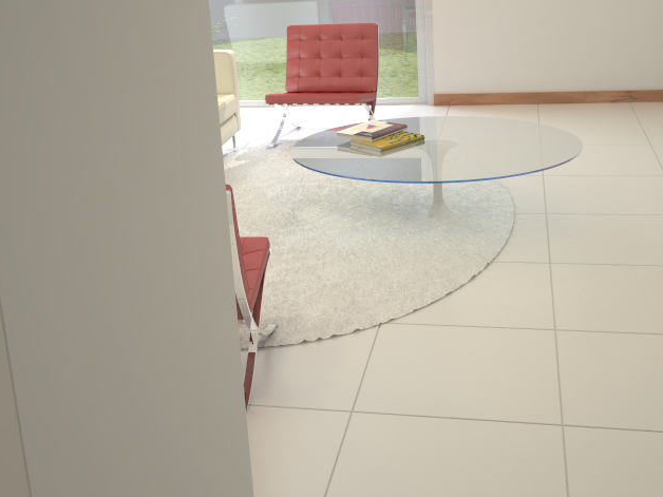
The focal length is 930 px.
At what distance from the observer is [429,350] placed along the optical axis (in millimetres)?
3717

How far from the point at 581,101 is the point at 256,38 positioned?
273 centimetres

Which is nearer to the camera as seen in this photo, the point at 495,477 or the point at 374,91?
the point at 495,477

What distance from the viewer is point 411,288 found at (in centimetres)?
425

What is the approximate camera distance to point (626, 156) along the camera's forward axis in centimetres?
602

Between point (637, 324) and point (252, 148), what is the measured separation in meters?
3.54

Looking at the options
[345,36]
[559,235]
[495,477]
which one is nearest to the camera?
[495,477]

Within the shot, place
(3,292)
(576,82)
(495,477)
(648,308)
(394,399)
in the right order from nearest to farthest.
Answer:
(3,292)
(495,477)
(394,399)
(648,308)
(576,82)

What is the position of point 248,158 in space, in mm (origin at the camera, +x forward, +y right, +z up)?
(6471, -578, 625)

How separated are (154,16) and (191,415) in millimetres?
698

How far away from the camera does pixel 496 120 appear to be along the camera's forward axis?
5436 millimetres

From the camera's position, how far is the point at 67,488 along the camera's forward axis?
1219 millimetres

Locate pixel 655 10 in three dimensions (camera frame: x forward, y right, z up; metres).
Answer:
(7.12, 2.47, 1.82)

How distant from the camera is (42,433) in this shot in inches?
45.2

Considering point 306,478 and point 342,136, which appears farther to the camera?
point 342,136

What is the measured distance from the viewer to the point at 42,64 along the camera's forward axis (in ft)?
3.63

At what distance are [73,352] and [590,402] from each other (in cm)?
245

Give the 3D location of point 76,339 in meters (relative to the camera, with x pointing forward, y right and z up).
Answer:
(1.23, -0.33, -0.12)

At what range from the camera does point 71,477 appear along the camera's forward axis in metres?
1.23

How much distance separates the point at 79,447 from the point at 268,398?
2.21 meters

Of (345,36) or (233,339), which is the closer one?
(233,339)

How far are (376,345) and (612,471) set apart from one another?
1.10 m

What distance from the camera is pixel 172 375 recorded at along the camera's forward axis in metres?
1.57
